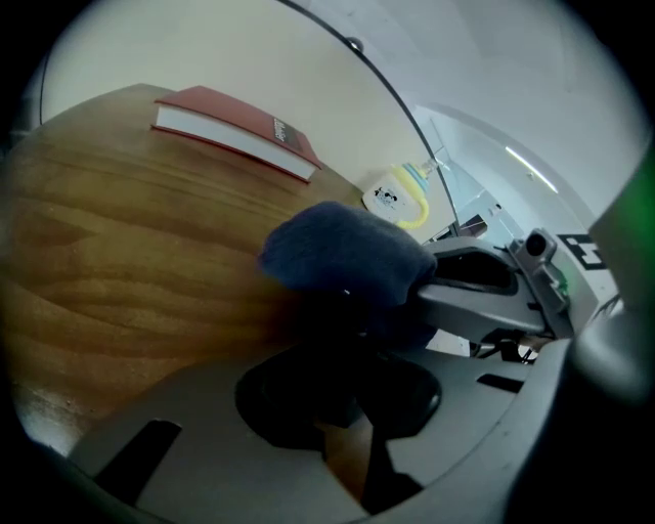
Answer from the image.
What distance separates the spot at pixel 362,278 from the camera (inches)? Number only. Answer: 2.5
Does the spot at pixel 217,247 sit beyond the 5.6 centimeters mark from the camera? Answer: yes
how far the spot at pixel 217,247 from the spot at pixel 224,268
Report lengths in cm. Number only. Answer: 1.8
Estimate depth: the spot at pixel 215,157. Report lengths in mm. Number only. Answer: 136
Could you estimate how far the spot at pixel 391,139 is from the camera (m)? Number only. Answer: 0.353
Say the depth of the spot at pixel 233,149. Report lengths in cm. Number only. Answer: 16.0
